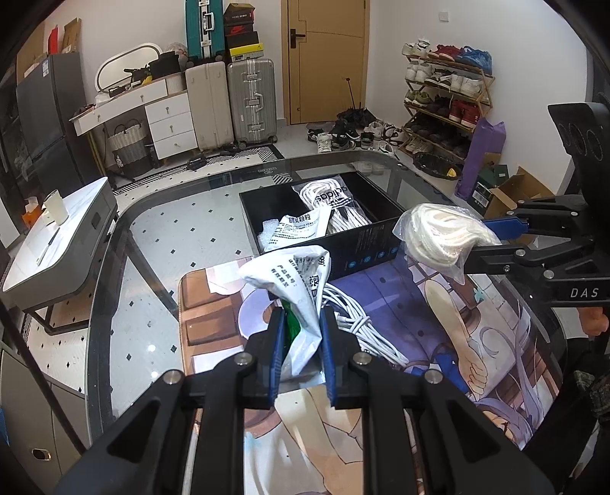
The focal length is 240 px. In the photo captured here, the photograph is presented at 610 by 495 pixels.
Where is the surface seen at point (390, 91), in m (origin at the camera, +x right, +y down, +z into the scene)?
(0.845, -1.572, 1.765)

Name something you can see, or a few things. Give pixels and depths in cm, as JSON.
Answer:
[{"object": "picture mat", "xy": [438, 335], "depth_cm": 21.9}, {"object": "crumpled white printed packet", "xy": [295, 282], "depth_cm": 10.8}]

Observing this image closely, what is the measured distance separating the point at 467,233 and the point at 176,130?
1.889 m

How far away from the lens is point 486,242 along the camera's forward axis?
11.7 centimetres

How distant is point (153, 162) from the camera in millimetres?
1537

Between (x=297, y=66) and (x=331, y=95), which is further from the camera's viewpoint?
(x=331, y=95)

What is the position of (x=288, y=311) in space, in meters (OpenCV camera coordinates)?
(-0.007, 0.029, 0.115)

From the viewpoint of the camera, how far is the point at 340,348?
8.4cm

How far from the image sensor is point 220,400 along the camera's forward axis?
0.183 ft

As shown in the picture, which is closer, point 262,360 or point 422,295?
point 262,360

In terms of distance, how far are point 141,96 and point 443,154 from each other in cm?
223.8

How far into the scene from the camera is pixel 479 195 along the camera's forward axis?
1.096m

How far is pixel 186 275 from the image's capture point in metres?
0.280

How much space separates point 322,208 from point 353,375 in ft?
0.720

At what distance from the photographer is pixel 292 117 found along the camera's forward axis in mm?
2097

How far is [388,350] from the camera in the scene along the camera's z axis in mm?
191

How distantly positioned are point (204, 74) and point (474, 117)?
180.2cm

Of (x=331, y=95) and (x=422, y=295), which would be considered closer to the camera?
(x=422, y=295)
